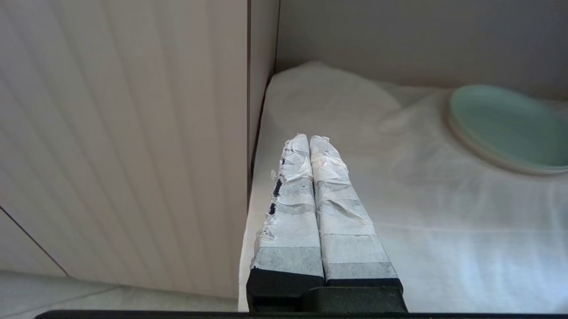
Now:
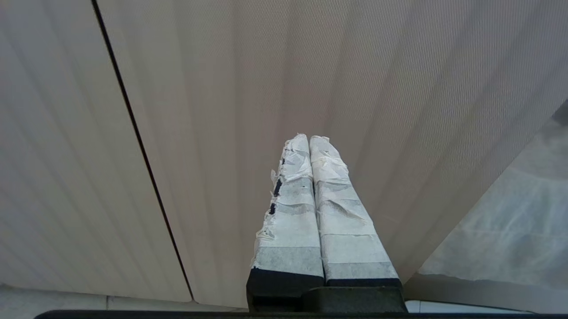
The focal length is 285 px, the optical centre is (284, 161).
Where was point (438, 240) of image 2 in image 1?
[234, 213]
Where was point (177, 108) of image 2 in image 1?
out of view
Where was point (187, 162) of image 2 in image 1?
out of view
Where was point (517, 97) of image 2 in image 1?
[180, 52]
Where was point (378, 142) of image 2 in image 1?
[92, 101]
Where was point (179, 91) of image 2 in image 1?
out of view
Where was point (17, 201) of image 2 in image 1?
out of view
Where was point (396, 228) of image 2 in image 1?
[184, 198]
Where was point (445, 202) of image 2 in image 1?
[206, 170]
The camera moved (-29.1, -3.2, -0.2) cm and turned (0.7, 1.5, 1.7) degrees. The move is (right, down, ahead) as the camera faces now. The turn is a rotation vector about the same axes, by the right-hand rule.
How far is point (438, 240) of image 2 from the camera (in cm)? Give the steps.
Match in image 1: (234, 213)
Lens distortion: small
With the camera's turn undone = (234, 213) rotated by (-0.7, -1.5, -1.7) degrees = (228, 218)
Parallax in x = 228 - 438 = -210 px
Pixels from centre = 228 - 284 = -56 px
Depth = (focal length * move right - pixels from centre * move ahead) / parallax = (285 * (-29.1) - (-56) * (-0.2)) / (-210) = (-8293.5 - 11.2) / (-210) = -8304.7 / (-210) = 39.5 cm
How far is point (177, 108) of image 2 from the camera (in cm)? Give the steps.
Match in image 1: out of view, so can't triangulate
Estimated depth ~ 26.1 cm
